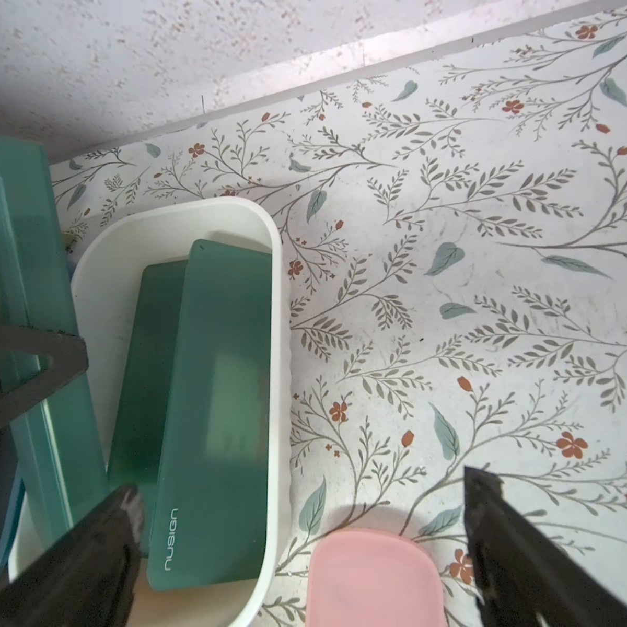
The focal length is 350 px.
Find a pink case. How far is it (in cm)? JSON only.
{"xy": [375, 584], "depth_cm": 20.3}
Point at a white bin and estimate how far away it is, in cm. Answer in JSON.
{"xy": [148, 238], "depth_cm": 27.9}
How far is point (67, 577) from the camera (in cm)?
6.9
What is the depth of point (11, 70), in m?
0.376
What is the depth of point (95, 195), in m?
0.393
